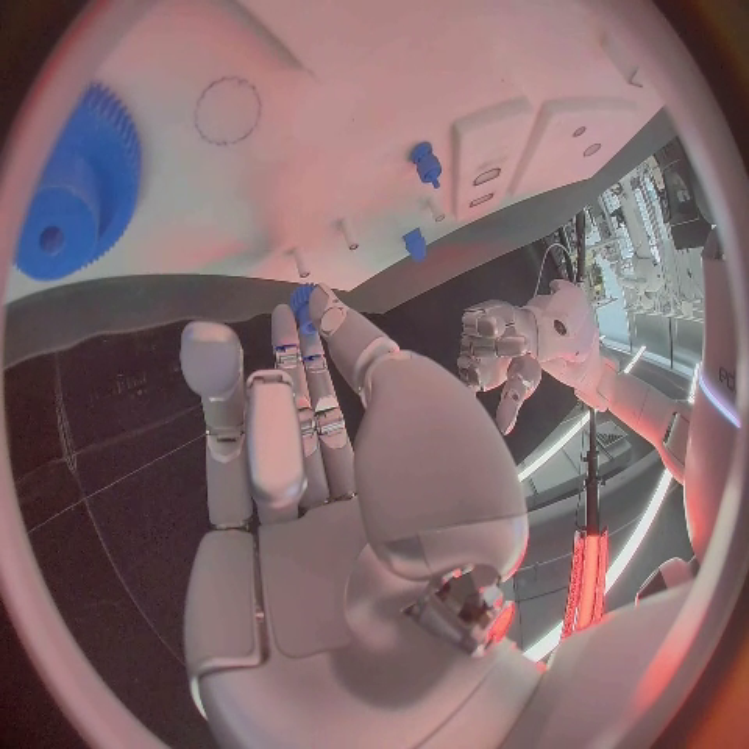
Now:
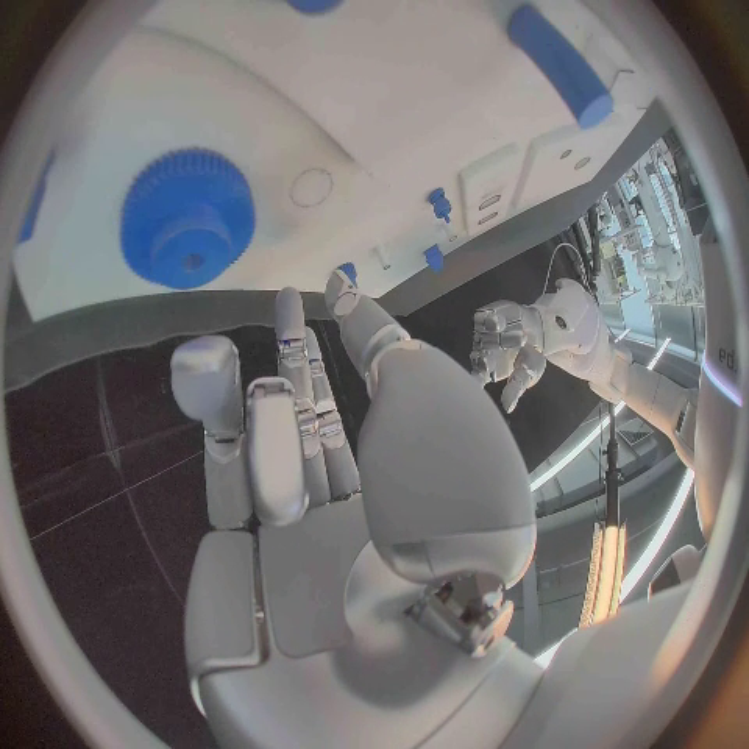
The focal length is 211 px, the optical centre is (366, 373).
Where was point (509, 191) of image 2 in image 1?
[510, 166]
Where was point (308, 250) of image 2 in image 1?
[241, 217]
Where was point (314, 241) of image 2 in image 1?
[248, 203]
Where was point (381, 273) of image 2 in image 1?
[347, 255]
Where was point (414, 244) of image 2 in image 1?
[390, 223]
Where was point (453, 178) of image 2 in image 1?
[445, 131]
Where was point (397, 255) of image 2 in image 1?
[369, 236]
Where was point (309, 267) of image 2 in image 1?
[250, 244]
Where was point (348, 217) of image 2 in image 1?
[295, 168]
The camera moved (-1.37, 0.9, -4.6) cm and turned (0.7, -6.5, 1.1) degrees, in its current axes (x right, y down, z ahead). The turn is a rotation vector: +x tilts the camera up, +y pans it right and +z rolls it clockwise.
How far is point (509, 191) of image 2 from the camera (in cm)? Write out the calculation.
In image 1: (510, 166)
Lens distortion: too large to triangulate
Depth ≈ 14.7 cm
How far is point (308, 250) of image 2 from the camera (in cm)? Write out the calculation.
In image 1: (241, 217)
Lens distortion: too large to triangulate
Depth ≈ 14.3 cm
